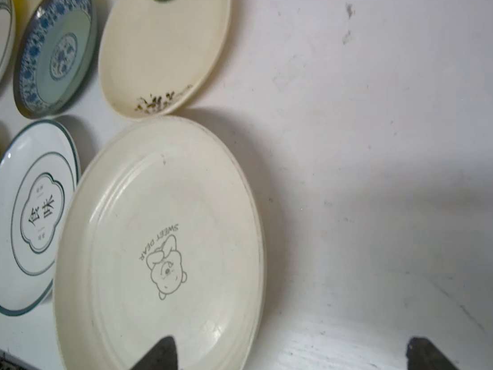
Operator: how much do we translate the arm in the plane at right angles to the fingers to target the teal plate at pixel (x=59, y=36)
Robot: left by 27.1 cm, then up by 7.0 cm
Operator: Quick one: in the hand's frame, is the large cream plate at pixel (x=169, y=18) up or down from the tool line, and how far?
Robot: up by 8.8 cm
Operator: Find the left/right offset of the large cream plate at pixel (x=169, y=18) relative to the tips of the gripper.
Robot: left by 10.7 cm
